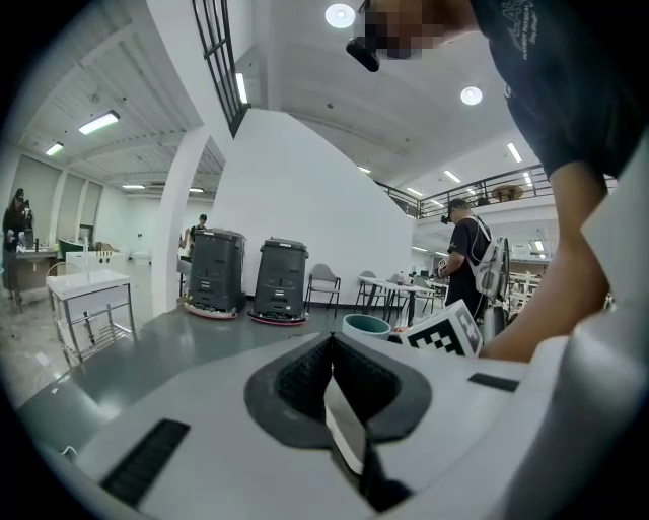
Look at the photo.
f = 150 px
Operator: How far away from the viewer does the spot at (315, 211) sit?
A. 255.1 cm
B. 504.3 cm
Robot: A. 255.1 cm
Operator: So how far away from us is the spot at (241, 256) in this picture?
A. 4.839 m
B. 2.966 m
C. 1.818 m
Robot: C. 1.818 m
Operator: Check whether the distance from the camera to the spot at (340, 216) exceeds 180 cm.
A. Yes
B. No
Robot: A. Yes
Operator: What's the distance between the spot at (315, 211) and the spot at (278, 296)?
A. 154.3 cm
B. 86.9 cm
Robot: A. 154.3 cm
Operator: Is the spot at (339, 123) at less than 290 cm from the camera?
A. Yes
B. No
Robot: B. No
